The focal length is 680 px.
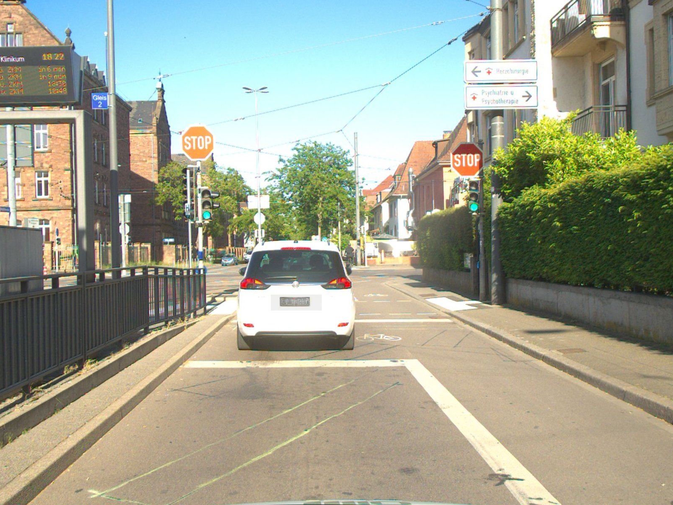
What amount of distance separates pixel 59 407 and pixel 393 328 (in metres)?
8.18

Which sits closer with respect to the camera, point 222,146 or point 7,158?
point 222,146

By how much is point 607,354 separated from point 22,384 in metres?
7.10

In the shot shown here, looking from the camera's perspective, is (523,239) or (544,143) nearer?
(544,143)

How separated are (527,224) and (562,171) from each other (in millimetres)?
1494

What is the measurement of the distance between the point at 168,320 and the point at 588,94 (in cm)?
1832

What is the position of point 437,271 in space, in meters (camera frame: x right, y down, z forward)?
(3.85, 0.70, 25.92)

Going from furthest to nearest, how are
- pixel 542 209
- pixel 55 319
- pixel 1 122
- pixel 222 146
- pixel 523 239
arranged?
pixel 222 146 > pixel 523 239 > pixel 542 209 > pixel 1 122 > pixel 55 319

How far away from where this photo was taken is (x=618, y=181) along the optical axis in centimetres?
1036

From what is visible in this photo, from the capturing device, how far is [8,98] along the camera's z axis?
7516mm

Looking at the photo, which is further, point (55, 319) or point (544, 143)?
point (544, 143)

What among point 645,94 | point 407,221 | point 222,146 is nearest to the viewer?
point 222,146

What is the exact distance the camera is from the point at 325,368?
884 cm

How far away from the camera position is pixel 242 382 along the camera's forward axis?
7936 mm

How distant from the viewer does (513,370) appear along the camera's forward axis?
8.71 meters

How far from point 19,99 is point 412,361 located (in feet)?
19.2

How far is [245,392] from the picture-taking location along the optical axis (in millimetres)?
7377

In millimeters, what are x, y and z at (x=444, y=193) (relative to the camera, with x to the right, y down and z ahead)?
(8354, -4361, 52683)

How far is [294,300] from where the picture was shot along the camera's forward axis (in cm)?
992

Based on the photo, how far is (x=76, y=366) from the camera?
7032mm

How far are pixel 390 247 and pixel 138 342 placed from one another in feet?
185

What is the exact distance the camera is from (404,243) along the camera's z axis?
64.9 meters

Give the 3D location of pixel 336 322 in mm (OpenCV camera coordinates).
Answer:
(3, 949, 9582)
